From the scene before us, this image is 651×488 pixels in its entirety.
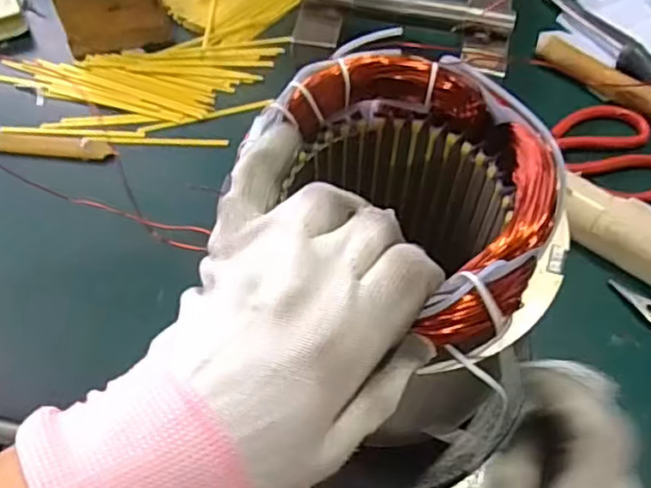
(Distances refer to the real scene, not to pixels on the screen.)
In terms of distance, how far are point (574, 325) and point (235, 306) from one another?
28.9 centimetres

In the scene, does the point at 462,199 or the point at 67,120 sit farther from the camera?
the point at 67,120

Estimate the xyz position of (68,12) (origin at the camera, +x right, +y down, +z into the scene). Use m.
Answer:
(-0.197, -0.177, 0.516)

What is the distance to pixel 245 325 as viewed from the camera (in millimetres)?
202

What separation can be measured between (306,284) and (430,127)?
0.466 feet

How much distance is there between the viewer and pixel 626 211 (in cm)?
42.7

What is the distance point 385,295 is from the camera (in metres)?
0.20

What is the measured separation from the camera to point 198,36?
56.5 cm

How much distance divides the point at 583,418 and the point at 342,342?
0.10 m

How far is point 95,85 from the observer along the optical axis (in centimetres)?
53.4

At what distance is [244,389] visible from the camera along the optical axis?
0.19m

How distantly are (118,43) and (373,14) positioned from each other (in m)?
0.21

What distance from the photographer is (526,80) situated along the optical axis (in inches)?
22.04

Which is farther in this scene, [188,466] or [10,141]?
[10,141]

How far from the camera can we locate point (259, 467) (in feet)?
0.63

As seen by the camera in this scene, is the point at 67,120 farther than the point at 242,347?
Yes

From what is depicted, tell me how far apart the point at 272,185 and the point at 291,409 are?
87 mm

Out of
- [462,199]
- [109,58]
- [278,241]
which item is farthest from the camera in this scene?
[109,58]

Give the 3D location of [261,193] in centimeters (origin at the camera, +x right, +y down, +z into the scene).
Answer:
(-2.3, -1.8, 23.5)

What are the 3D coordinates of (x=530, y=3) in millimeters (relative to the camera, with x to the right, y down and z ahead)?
(188, -218, 594)

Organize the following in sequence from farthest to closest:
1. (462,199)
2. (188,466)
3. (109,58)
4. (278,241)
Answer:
1. (109,58)
2. (462,199)
3. (278,241)
4. (188,466)

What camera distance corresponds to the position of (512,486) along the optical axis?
0.823 feet

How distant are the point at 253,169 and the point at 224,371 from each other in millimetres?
79
